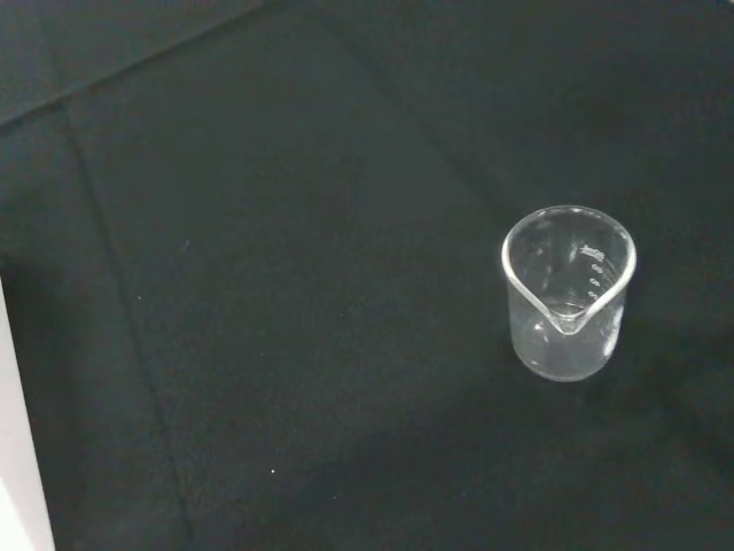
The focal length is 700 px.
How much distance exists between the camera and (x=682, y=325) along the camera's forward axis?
0.352 meters

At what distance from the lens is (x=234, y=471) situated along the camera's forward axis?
0.352 m

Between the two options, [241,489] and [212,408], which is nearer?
[241,489]

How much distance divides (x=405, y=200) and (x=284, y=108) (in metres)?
0.129

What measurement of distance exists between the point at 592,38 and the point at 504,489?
31.7cm

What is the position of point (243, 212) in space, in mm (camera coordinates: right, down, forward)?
(-81, -41, 449)

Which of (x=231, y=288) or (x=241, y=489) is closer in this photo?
(x=241, y=489)

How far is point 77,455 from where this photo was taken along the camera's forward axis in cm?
37.3

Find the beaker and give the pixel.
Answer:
(565, 293)

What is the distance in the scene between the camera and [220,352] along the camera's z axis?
393mm

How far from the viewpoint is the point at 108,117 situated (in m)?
0.527

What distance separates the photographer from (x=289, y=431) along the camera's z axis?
1.176 feet

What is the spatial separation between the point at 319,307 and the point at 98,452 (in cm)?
13.9

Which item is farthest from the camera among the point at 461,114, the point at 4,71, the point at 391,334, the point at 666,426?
the point at 4,71

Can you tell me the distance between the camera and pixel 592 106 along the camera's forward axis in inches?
17.55

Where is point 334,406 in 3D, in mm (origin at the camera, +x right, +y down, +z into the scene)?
(-19, 67, 362)

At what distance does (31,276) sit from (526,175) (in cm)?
31.8

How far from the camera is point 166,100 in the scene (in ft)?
1.729
